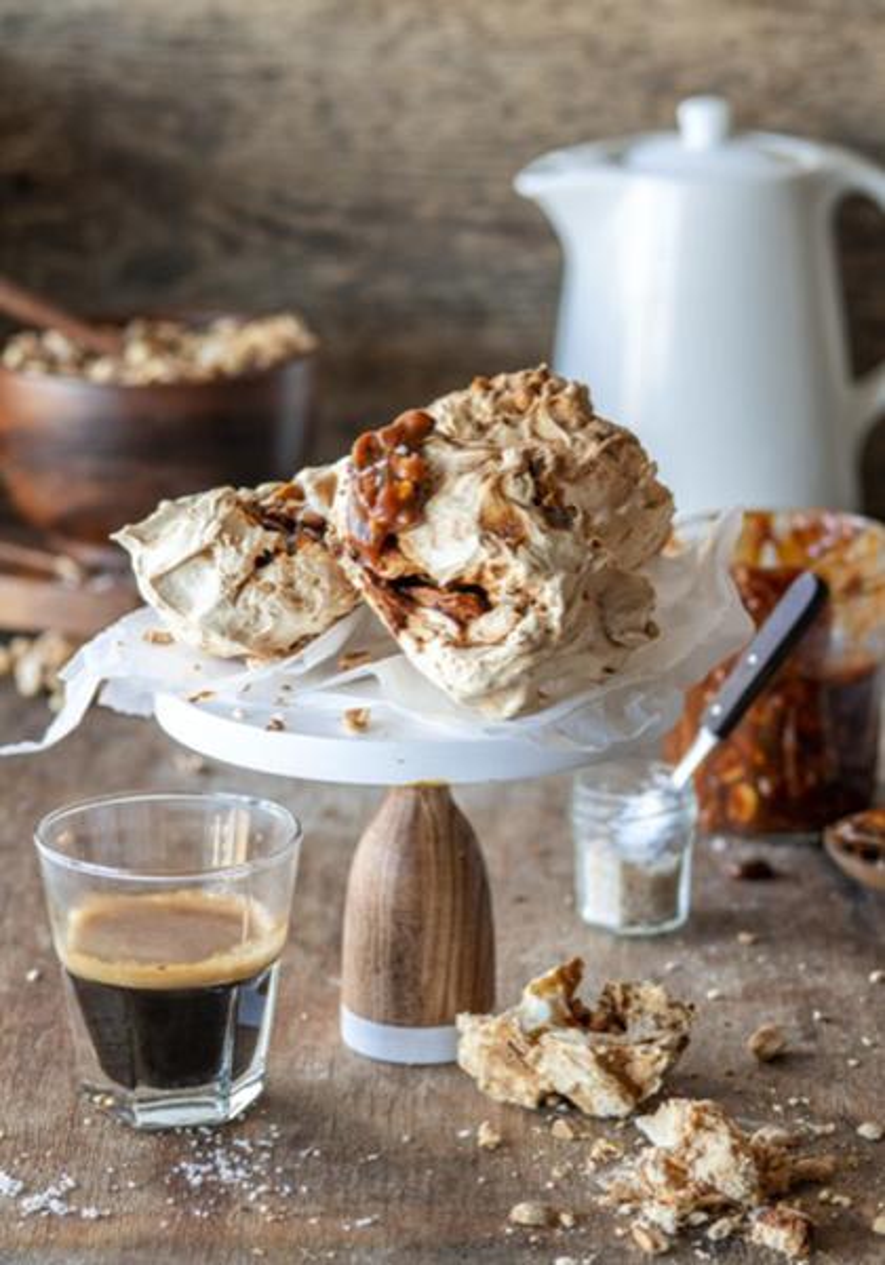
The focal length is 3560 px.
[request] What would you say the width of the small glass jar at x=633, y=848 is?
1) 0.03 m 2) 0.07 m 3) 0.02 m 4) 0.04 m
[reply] 4
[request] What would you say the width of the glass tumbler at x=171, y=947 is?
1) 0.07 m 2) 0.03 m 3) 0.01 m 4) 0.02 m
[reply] 1
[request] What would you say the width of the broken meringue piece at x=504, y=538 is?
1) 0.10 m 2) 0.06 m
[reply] 1
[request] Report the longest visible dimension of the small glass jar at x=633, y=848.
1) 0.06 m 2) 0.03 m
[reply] 1
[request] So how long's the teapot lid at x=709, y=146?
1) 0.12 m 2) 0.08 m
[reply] 2
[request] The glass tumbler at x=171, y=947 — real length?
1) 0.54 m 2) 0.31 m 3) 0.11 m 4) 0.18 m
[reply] 3
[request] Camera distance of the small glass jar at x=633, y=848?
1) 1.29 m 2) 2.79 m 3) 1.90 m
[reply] 1
